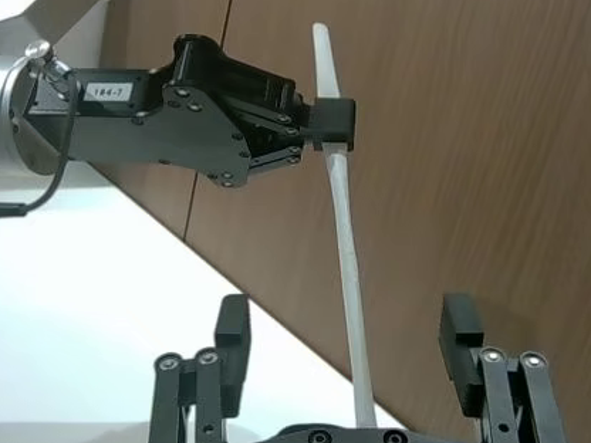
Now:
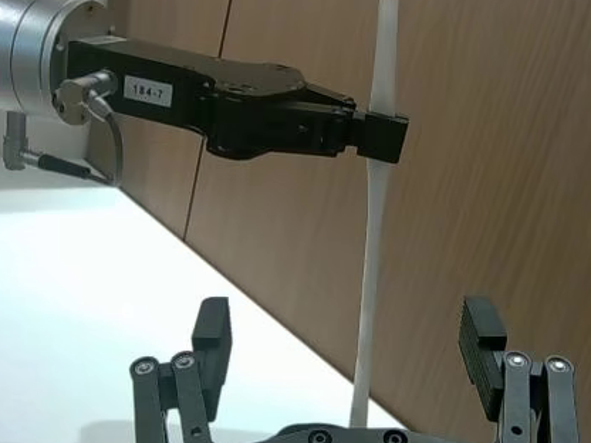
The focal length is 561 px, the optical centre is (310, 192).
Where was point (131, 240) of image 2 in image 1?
[131, 241]
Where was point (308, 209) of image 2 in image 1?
[309, 209]
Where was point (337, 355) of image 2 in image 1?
[338, 355]
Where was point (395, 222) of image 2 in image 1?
[396, 222]
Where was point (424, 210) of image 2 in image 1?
[424, 211]
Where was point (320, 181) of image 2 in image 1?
[320, 181]
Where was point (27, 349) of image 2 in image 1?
[28, 350]
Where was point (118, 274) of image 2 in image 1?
[118, 275]
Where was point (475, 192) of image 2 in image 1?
[475, 192]
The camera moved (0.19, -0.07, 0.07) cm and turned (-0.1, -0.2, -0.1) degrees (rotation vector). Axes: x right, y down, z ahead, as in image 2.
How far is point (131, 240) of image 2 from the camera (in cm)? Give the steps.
Match in image 1: (131, 241)
Lens distortion: small
Corrected for the turn = (131, 241) rotated by (0.1, 0.2, 0.1) degrees = (133, 240)
Parallax in x = 133 - 131 = 2 px, too small to triangulate
Depth ~ 72.6 cm
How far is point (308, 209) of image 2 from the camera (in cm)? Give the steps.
Match in image 1: (309, 209)
Lens distortion: small
Corrected for the turn = (309, 209) rotated by (0.1, 0.2, 0.1) degrees = (311, 208)
Parallax in x = 311 - 308 = 3 px, too small to triangulate
Depth ~ 58.9 cm
